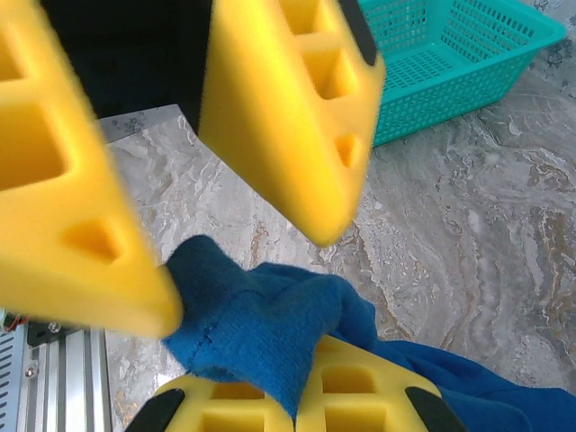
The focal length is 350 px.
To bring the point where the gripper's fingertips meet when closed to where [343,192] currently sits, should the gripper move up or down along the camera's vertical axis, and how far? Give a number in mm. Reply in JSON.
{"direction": "up", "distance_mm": 40}

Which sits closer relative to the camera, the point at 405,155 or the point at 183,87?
the point at 183,87

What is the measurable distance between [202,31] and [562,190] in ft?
1.593

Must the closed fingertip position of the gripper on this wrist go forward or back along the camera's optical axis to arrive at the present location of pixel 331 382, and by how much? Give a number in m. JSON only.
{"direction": "back", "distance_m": 0.021}

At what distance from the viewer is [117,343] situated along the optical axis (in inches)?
15.53

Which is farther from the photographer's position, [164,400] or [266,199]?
[266,199]

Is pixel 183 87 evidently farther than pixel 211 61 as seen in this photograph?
Yes

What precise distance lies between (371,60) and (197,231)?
42.5 cm

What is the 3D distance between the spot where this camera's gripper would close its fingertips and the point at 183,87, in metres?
0.084

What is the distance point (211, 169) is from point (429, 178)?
315 millimetres

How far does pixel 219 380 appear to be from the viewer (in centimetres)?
6.1

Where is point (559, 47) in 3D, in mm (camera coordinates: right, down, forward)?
(404, -253, 521)

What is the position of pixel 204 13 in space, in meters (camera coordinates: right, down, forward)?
(-0.020, -0.047, 0.081)

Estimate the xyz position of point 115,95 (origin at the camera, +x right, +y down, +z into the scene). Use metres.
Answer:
(-0.052, -0.036, 0.104)

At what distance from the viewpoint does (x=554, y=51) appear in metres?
0.529

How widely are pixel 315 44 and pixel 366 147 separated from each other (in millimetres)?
22

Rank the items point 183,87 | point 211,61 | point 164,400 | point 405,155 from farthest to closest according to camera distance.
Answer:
point 405,155 → point 183,87 → point 211,61 → point 164,400

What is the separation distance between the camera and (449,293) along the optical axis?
36.8 cm

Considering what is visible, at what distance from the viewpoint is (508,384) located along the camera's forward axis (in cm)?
29.9

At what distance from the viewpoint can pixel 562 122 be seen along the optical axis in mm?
484

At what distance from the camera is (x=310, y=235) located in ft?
0.250

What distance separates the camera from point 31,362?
1.302ft

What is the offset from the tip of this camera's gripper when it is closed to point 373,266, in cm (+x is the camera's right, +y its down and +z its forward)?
(9.5, 2.2, 30.6)

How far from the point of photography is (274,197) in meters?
0.083

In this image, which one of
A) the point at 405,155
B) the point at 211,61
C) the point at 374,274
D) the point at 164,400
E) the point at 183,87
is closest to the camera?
the point at 164,400

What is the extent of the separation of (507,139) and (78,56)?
1.751ft

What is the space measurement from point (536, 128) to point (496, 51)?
0.138 meters
